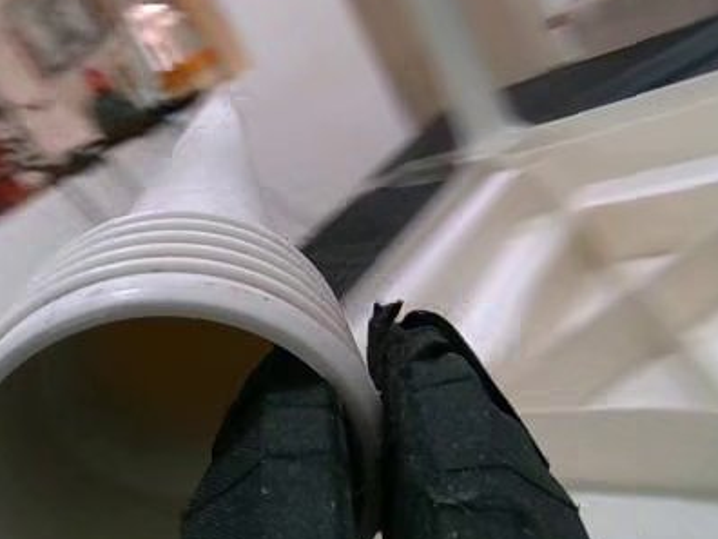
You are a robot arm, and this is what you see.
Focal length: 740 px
What's the depth to point <187, 294>? Measure in m. Format: JSON Answer: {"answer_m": 0.071}
Please report the distance between the lens and point <459, 258>. Measure in m. Format: JSON Answer: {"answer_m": 0.479}
Measure point <300, 456> to point <187, 294>, straight line. Measure in m. Format: JSON Answer: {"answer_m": 0.019}
Could you estimate how far point <180, 284> is from the camera? Measure in m. Format: JSON Answer: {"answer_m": 0.071}
I'd like to know which is nearer the camera: point <283, 407> or point <584, 383>. Format: JSON Answer: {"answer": "point <283, 407>"}
Estimate how far from the lens point <300, 456> is. Measure in m. Format: JSON Answer: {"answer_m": 0.065}
how far away is point <211, 311> from the camera in this shot
Measure in m. Format: JSON Answer: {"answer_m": 0.071}
Q: distance between point <584, 383> and point <180, 284>? Measure in m. Format: JSON Answer: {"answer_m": 0.269}
